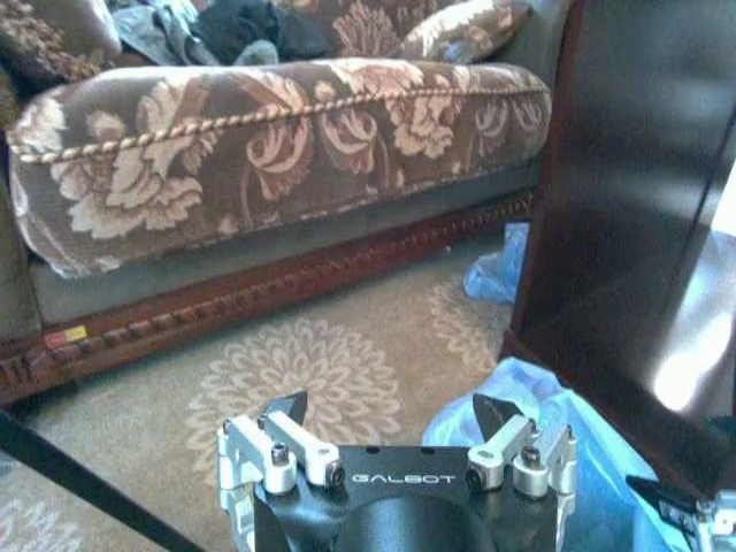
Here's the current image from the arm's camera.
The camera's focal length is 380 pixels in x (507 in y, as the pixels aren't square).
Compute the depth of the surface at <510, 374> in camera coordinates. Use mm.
about 469 millimeters
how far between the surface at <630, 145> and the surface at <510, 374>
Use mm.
about 650 millimeters
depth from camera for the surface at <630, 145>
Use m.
about 0.851 meters
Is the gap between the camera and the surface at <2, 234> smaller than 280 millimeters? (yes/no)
no
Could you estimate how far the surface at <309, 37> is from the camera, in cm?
about 118.0 centimeters
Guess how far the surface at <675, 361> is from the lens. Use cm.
about 82.5 centimeters
